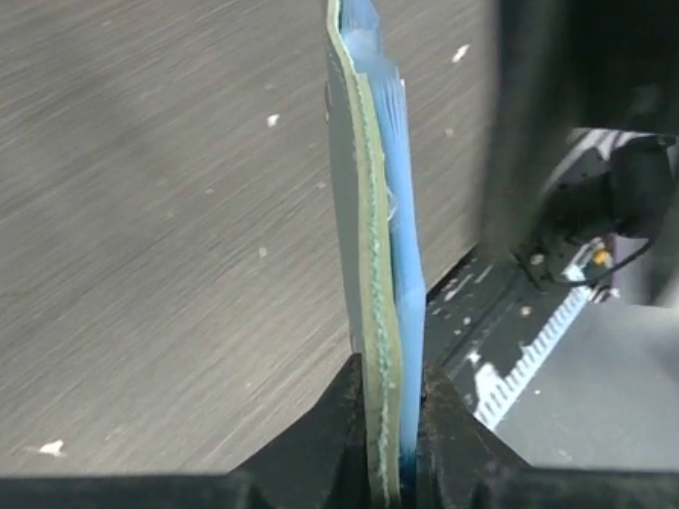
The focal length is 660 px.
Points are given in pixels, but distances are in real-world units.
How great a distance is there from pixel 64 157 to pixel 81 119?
29 mm

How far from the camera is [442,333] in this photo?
568 mm

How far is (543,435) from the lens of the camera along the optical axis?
60.7 cm

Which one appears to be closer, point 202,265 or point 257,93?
point 202,265

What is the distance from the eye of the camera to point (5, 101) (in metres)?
0.428

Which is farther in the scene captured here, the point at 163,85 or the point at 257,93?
the point at 257,93

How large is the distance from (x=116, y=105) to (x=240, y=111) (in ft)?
0.297

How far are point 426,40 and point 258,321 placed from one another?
326 mm

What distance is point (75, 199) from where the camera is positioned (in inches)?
17.18

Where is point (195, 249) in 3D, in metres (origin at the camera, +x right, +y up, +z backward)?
(-0.099, 0.003, -0.470)

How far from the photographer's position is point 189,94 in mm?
492

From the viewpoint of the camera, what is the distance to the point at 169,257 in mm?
460

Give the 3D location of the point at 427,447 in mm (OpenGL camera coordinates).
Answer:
(12, -26, -88)

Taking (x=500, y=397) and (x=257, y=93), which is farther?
(x=500, y=397)

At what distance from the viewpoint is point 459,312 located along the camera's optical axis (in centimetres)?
58.4

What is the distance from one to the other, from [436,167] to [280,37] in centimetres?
17.8

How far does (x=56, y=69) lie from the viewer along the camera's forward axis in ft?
1.467

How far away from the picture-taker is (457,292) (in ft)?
1.931

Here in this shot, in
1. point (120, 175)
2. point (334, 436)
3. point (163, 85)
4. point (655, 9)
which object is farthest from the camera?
point (163, 85)

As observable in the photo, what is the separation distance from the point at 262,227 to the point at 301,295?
5.9 centimetres

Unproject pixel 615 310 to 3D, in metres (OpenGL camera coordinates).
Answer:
(0.308, -0.062, -0.703)

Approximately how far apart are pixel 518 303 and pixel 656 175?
17.1 cm

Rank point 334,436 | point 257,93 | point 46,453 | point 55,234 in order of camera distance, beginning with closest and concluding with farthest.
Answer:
1. point 334,436
2. point 46,453
3. point 55,234
4. point 257,93
